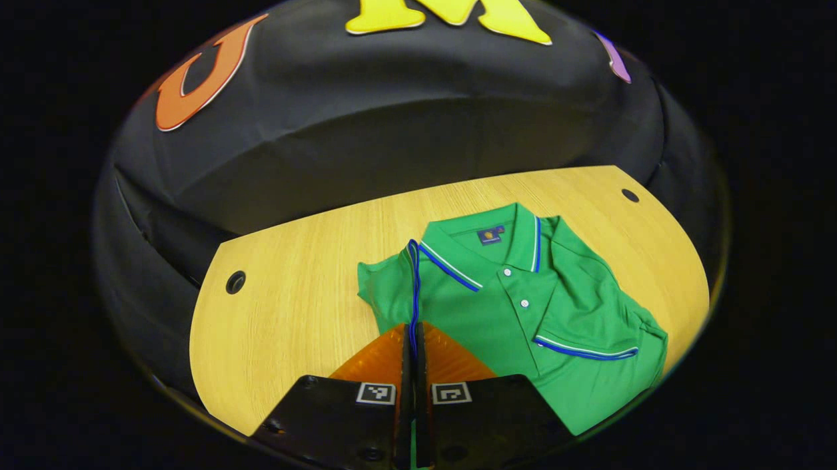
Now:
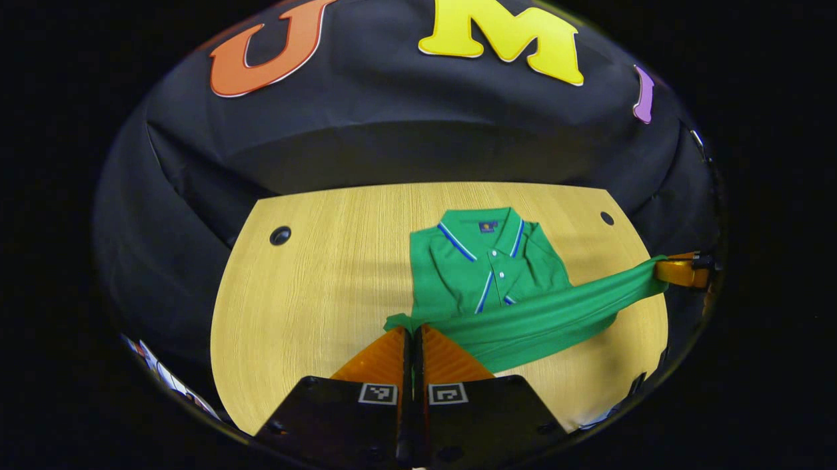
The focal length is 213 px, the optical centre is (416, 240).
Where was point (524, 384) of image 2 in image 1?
on the gripper
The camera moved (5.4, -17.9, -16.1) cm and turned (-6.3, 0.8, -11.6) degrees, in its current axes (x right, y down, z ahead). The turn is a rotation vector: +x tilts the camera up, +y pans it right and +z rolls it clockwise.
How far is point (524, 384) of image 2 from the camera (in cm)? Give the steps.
Match in image 1: it moves with the camera, so can't triangulate
Estimated depth ~ 6.0 cm
